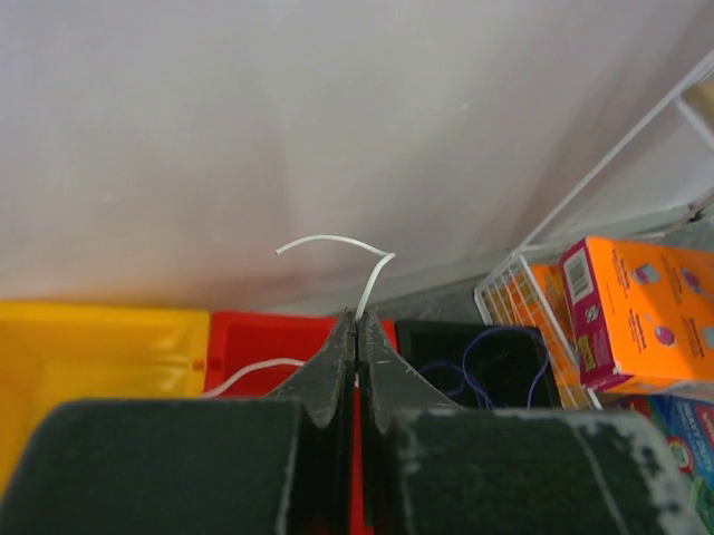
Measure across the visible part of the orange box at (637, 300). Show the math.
True size ≈ 10.9 cm
Edge pixels: (637, 242), (637, 392)
Size in the image = 392 - 242 = 150 px
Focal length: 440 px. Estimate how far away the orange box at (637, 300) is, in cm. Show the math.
Depth = focal length × true size / size in the image = 440 × 10.9 / 150 = 32.0 cm
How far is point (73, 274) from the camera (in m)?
0.246
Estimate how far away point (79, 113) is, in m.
0.167
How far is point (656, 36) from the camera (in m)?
0.269
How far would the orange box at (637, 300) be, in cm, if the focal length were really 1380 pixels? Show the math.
Depth = focal length × true size / size in the image = 1380 × 10.9 / 150 = 100.3 cm
